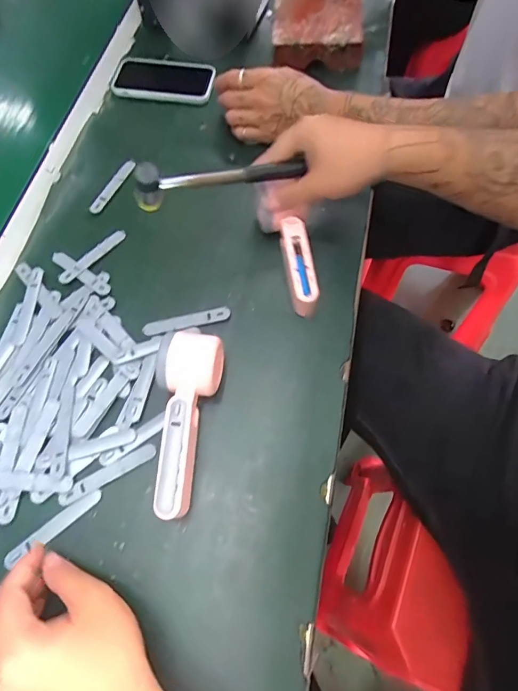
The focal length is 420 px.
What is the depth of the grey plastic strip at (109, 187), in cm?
53.4
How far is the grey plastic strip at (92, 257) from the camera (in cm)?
49.1
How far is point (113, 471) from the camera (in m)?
0.390
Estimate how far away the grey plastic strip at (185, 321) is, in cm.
45.6
